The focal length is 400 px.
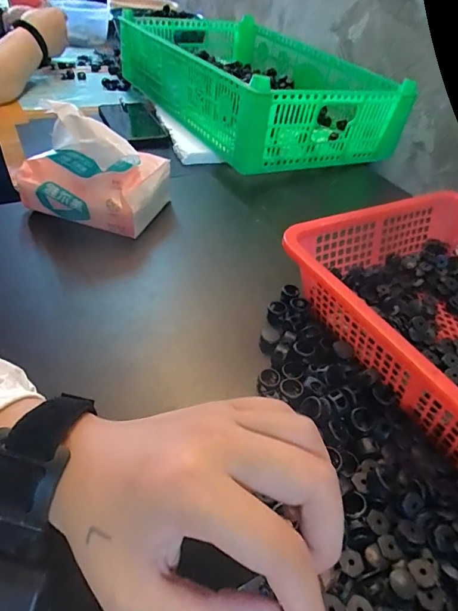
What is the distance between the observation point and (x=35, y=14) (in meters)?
0.70

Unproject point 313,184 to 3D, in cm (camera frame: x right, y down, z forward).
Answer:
(12.0, -17.2, 57.4)

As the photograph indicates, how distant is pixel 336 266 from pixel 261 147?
0.22m

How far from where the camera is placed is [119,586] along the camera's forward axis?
5.84 inches

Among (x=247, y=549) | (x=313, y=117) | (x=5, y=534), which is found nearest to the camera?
(x=247, y=549)

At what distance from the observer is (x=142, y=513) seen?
0.15 m

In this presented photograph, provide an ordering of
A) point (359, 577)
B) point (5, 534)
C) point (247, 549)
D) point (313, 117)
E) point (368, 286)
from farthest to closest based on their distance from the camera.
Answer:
point (313, 117)
point (368, 286)
point (359, 577)
point (5, 534)
point (247, 549)

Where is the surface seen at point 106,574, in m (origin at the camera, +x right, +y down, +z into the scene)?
(-0.047, 0.102, 0.153)

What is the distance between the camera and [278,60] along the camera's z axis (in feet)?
2.57

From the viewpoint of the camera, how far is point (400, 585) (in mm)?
196

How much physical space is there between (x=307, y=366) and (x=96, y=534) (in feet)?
0.60

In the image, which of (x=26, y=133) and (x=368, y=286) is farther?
(x=26, y=133)

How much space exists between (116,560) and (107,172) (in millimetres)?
347

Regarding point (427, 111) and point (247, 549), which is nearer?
point (247, 549)

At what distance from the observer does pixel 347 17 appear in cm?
70.0

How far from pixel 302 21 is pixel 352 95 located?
0.42m

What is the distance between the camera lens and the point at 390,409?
280 mm

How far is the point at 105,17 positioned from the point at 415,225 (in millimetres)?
1020

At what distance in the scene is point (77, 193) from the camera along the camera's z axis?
412 millimetres

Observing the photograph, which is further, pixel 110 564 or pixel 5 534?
pixel 5 534

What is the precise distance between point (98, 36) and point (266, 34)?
0.49 meters

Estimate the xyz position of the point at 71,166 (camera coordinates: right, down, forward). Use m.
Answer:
(-0.162, -0.142, 0.413)

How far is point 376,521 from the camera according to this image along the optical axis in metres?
0.23
